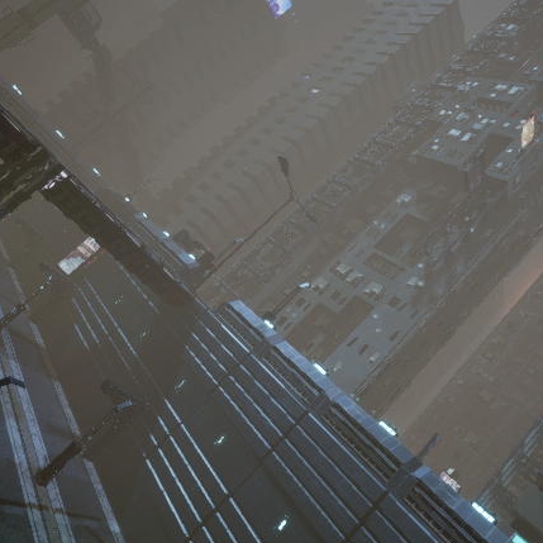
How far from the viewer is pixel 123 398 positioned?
25.8 meters

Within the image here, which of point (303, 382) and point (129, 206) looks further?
point (129, 206)

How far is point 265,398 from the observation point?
2363 cm

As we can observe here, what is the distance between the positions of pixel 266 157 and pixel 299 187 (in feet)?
28.2

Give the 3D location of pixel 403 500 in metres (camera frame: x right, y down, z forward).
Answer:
(6.15, 10.70, 17.55)

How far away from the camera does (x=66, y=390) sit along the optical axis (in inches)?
1268

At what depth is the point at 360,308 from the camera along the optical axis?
44.8 metres

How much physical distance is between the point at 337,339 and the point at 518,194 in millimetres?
25208

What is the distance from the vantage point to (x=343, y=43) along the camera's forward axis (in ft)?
268

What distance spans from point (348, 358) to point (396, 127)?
34542 mm

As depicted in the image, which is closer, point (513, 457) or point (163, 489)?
point (163, 489)

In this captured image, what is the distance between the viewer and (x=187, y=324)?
3059 centimetres

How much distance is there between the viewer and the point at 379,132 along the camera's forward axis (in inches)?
2144

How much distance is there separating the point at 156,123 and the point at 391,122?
49910mm

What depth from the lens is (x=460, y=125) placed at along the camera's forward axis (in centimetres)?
4800

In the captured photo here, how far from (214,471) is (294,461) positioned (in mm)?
4934

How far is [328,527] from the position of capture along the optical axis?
58.3 ft

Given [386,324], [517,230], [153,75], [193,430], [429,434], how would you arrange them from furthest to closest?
[153,75], [429,434], [517,230], [386,324], [193,430]

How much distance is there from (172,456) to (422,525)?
47.9 ft

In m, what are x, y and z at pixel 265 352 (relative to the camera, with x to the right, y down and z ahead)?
(-0.32, 5.33, 26.26)

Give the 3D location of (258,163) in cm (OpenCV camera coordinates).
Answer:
(-170, -1746, 6889)

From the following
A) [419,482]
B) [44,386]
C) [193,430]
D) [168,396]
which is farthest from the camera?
[44,386]
